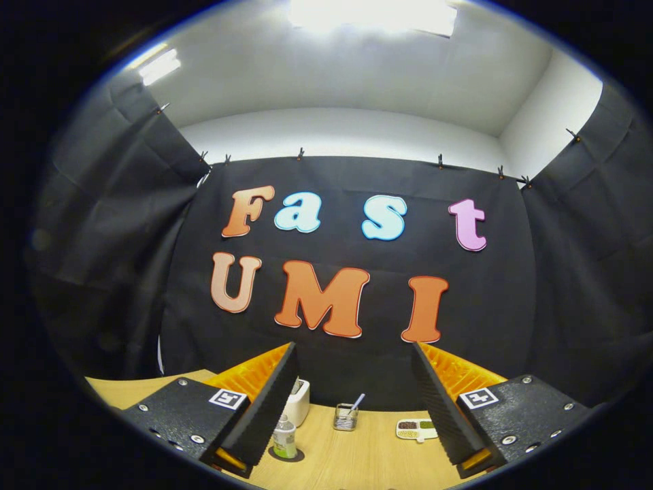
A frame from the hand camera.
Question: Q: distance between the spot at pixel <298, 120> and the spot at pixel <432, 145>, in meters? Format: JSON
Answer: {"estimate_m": 1.3}

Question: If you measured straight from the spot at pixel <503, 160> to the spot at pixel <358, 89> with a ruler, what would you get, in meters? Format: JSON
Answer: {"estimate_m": 1.7}

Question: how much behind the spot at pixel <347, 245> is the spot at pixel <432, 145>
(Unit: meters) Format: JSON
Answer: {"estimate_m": 0.8}

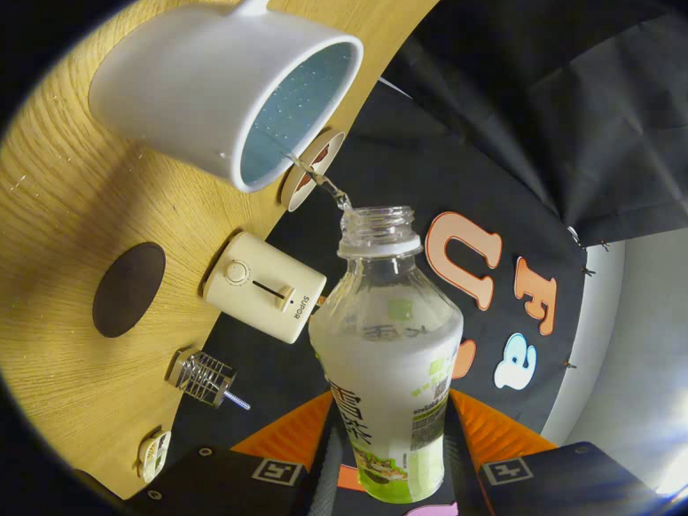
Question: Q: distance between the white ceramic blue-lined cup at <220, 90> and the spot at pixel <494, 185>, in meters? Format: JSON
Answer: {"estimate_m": 1.1}

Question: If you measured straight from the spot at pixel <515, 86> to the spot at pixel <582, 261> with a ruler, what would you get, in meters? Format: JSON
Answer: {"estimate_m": 1.1}

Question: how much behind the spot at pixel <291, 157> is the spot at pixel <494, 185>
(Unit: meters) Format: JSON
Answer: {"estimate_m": 0.9}

